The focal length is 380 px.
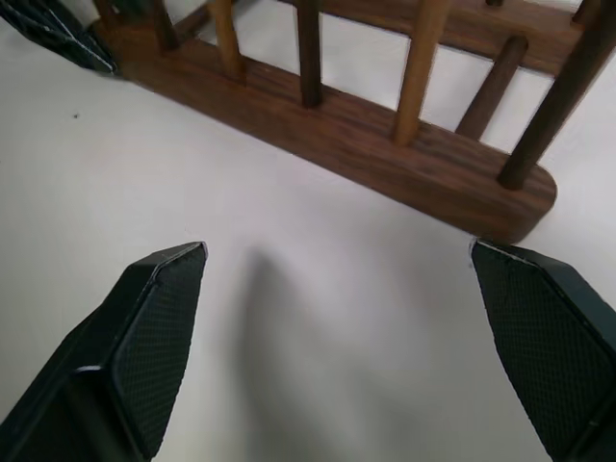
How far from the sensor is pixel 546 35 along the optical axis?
0.172 meters

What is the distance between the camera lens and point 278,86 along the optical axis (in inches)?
6.08

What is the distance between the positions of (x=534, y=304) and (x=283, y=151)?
0.120m

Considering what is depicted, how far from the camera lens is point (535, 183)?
0.120 meters

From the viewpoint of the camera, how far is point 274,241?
143 mm

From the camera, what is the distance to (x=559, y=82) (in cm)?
9.4

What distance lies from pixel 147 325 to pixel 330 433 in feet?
0.224

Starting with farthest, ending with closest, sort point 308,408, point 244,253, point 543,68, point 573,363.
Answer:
1. point 543,68
2. point 244,253
3. point 308,408
4. point 573,363

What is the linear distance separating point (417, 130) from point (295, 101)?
4.9cm

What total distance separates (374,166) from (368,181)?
0.011 m

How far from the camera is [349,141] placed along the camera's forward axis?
0.137 metres

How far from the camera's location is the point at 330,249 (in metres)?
0.140

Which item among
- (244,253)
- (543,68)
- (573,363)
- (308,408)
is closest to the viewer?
(573,363)

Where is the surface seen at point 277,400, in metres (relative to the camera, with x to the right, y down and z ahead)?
(-0.008, 0.050, 0.114)

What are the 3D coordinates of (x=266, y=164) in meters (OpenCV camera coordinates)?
(-0.016, -0.030, 0.165)

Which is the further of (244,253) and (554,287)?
(244,253)

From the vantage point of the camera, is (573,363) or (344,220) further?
(344,220)

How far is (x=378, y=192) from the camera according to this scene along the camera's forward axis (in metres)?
0.151

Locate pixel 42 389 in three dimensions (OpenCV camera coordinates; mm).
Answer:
(-36, 22, 53)

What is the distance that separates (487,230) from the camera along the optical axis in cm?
12.7

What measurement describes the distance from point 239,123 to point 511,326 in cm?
13.4

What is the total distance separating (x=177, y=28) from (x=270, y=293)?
15.4 cm

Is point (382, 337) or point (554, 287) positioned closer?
point (554, 287)
